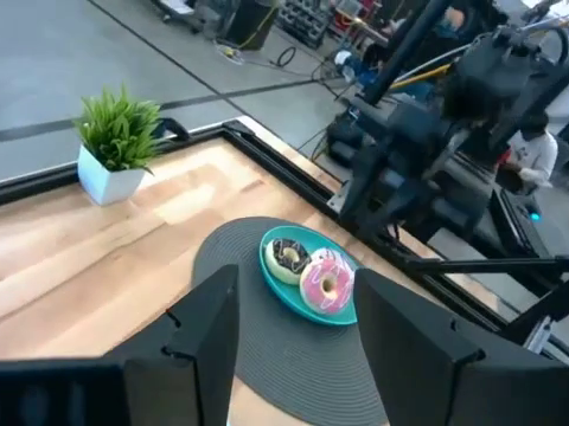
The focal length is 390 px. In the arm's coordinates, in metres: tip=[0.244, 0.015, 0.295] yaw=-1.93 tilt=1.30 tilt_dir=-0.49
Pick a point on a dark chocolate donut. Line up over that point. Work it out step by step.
Dark chocolate donut: at (288, 256)
Spot straight below the gripper: below the image
Gap right in the image ~ 0.147 m
Gap up in the image ~ 0.336 m
Image right, in the arm's axes = (cos(yaw), sin(yaw)) = (cos(-1.93), sin(-1.93)) = (-0.352, -0.936)
Image up, in the arm's axes = (-sin(yaw), cos(yaw)) = (0.936, -0.352)
Move = gap right * image right + gap up * image up = 0.147 * (-0.352, -0.936) + 0.336 * (0.936, -0.352) = (0.263, -0.256) m
New position = tip + move = (0.244, 0.015) + (0.263, -0.256) = (0.507, -0.241) m
Length of the move = sqrt(0.263**2 + (-0.256)**2) = 0.367 m
Lined up to begin with (within 0.02 m)? 0.367 >= 0.02, so no
